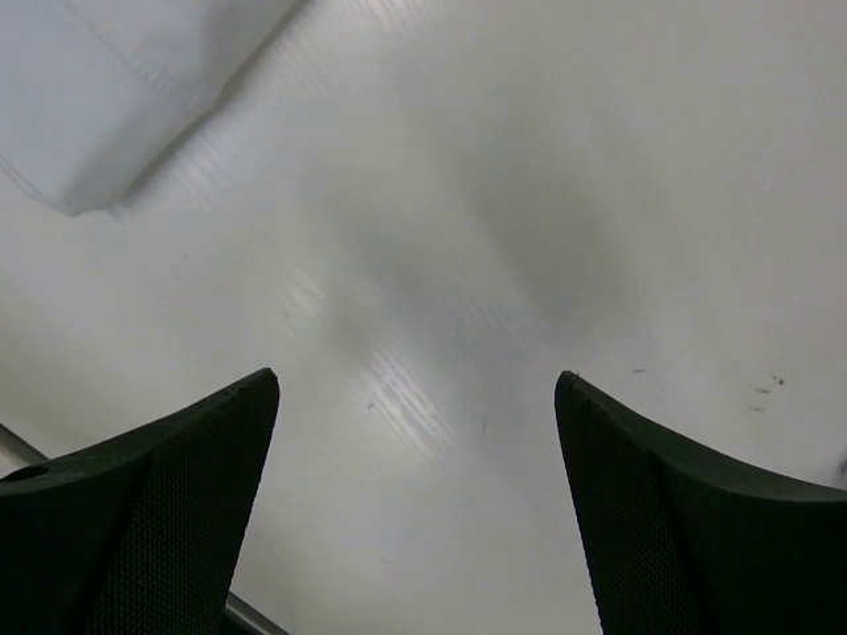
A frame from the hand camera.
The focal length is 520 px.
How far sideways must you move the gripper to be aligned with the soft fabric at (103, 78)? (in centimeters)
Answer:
12.3 cm left
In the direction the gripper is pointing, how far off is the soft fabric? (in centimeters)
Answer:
11.4 cm
